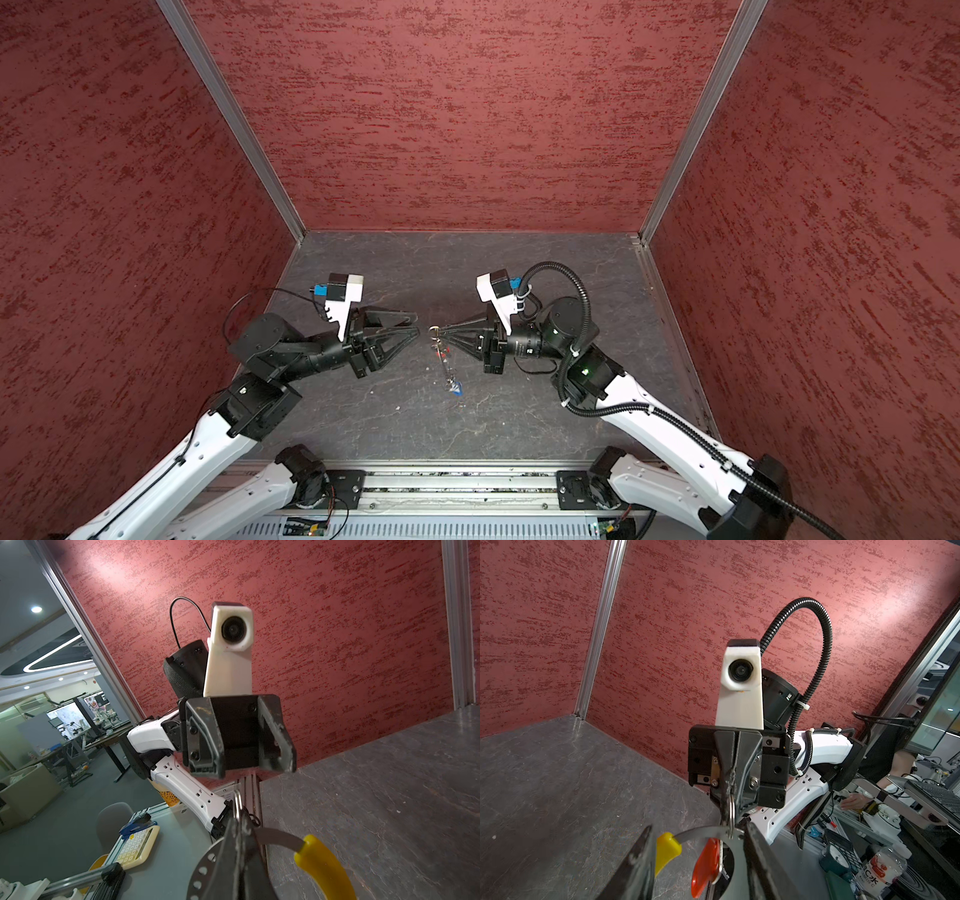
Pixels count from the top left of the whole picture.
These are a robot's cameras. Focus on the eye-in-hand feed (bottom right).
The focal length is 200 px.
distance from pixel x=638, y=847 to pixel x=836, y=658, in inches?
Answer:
The distance is about 29.8 inches.
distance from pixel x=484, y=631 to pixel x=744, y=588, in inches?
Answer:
The distance is about 27.9 inches.
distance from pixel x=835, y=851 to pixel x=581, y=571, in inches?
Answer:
The distance is about 47.9 inches.
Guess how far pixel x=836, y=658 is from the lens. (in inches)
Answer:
Roughly 26.8 inches.
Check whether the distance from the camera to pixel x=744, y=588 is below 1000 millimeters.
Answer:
Yes.
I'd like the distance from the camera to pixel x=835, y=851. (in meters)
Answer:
The depth is 0.757 meters.
